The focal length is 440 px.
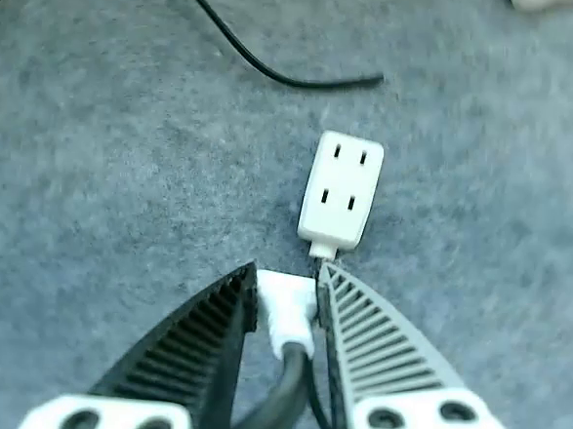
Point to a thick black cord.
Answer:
(285, 309)

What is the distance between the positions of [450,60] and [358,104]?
6.0 cm

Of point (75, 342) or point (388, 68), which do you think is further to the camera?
point (388, 68)

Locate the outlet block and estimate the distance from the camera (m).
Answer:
(342, 191), 0.195 m

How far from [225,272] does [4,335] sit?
9.6 centimetres

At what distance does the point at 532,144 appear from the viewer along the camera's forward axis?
0.769 feet

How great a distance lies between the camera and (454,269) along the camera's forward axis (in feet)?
0.703

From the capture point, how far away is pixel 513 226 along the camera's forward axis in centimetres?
22.2

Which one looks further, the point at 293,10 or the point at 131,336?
the point at 293,10

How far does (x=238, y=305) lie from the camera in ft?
0.368

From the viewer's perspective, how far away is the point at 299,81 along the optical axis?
0.227 metres

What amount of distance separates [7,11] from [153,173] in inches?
4.42

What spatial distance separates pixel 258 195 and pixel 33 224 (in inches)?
4.01

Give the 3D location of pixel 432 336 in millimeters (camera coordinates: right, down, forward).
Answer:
(69, 57, 206)

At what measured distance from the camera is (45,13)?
0.223m

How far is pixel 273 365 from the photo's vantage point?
7.79 inches

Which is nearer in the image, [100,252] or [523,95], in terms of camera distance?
[100,252]

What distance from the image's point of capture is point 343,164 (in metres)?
0.199

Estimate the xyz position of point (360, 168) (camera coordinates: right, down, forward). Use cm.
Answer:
(3.4, -2.1, 19.8)
